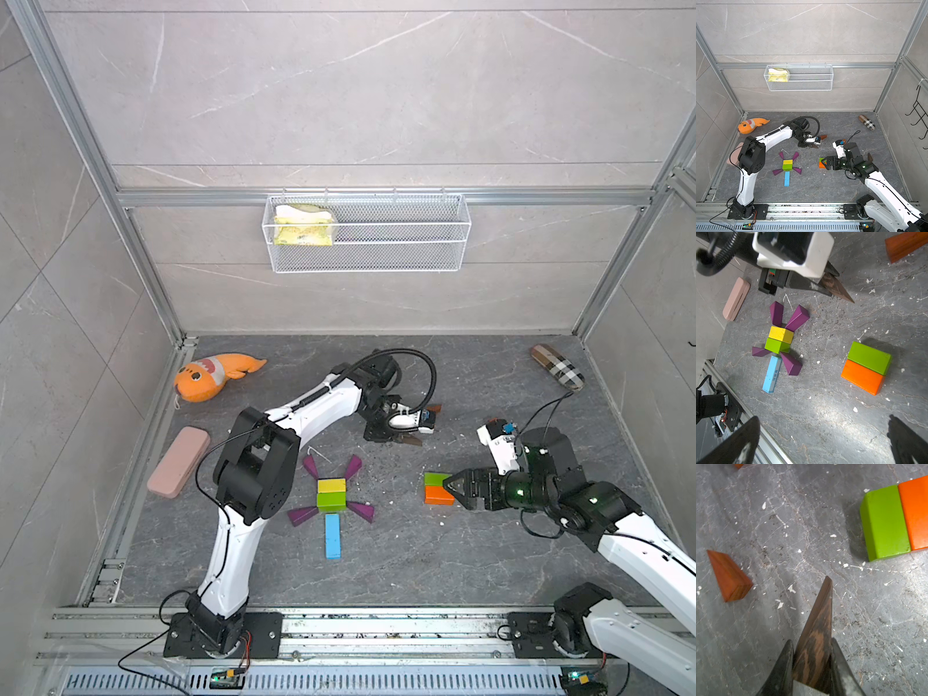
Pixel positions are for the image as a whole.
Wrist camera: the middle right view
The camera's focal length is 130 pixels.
grip width for the orange block seen at <863, 379> - 3.0 cm
the orange block seen at <863, 379> real-world length - 6.3 cm
